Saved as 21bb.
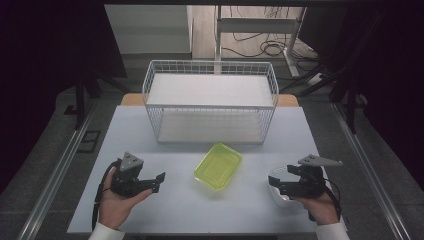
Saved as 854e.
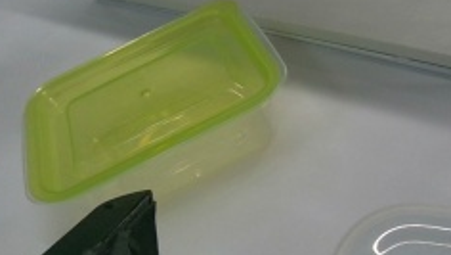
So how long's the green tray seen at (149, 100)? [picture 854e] approx. 15.8 cm
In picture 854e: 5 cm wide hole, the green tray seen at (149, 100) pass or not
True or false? false
